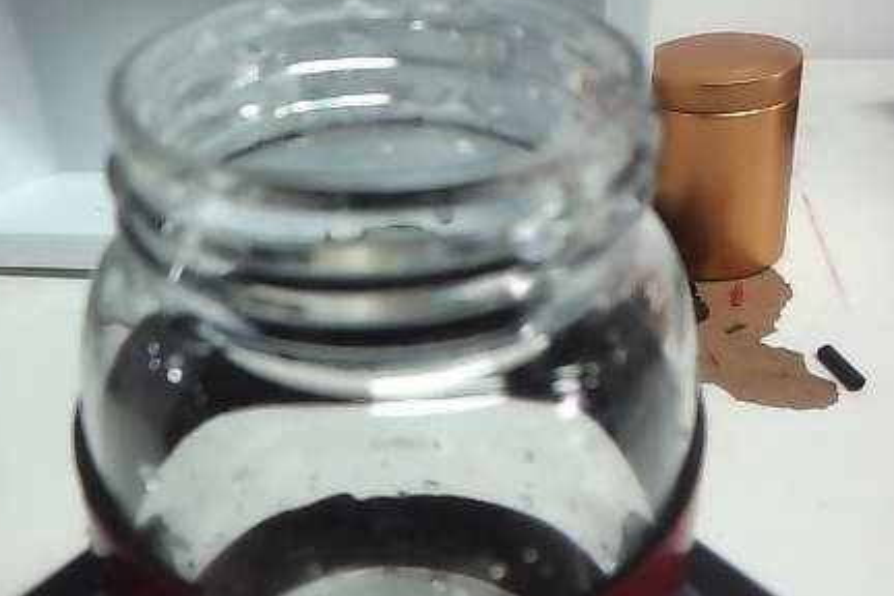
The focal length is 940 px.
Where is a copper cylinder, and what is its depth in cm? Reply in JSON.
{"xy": [725, 85], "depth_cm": 27.0}
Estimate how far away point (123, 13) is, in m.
0.322
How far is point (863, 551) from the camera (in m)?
0.199
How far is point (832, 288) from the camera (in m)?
0.286
